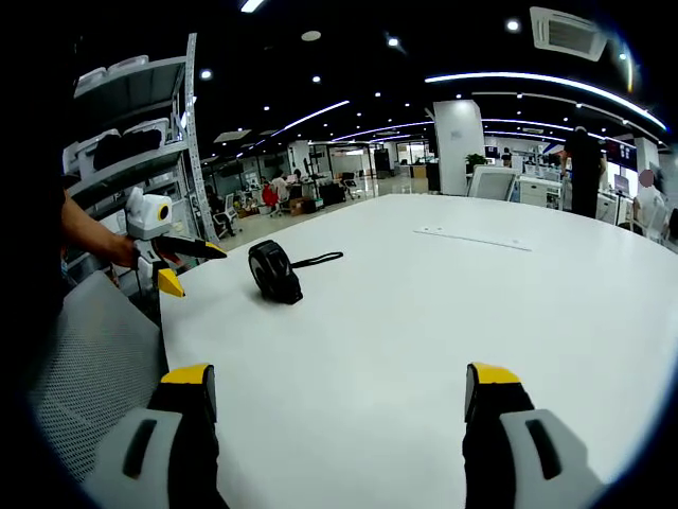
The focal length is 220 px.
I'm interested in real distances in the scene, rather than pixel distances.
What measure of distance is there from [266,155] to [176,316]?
245.41 inches

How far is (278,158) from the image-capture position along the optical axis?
18.277ft

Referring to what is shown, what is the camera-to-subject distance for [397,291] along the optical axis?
319mm

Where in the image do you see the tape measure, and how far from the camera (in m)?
(273, 270), 0.320 m

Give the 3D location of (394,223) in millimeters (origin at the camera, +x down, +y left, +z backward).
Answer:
(-115, -154, -648)

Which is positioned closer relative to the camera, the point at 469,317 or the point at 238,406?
the point at 238,406

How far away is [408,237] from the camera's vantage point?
0.521 meters

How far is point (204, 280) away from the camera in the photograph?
46.0cm

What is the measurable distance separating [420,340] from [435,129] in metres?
5.702

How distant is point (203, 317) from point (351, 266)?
0.920ft

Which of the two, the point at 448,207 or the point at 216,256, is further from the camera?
the point at 448,207

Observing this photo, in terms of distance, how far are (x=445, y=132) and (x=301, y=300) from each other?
18.377ft

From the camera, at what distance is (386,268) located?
389mm

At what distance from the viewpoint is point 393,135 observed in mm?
5321

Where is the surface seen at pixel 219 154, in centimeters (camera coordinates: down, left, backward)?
(-295.2, 337.4, -497.8)

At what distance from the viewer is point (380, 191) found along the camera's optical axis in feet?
15.550

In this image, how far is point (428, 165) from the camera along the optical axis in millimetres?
4894

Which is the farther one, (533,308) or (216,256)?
(216,256)
